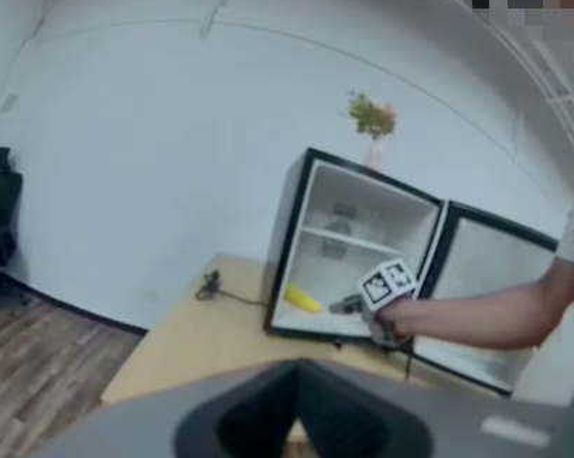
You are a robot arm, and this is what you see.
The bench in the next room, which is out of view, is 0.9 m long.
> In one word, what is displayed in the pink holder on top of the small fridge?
Flowers
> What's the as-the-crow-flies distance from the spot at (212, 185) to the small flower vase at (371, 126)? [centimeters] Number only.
85.3
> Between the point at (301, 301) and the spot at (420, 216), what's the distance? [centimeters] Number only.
43.3
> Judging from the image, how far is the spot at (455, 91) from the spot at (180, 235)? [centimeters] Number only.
219.1
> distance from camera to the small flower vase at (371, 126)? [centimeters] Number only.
64.2
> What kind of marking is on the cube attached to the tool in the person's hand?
The cube has black-and-white square marker patterns on its faces.
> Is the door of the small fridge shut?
No, it is open.
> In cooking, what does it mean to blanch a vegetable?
Boil it briefly, then cool it quickly
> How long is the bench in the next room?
The bench in the next room is 0.9 m long.
